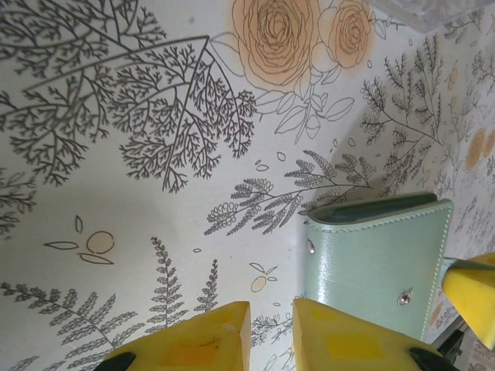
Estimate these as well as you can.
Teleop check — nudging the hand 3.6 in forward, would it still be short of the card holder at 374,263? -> Nope.
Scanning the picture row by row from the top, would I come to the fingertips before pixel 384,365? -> Yep.
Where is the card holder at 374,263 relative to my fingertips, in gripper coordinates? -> 1.9 in to the right, 0.9 in down, 2.1 in forward.
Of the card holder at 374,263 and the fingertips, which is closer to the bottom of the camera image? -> The fingertips.
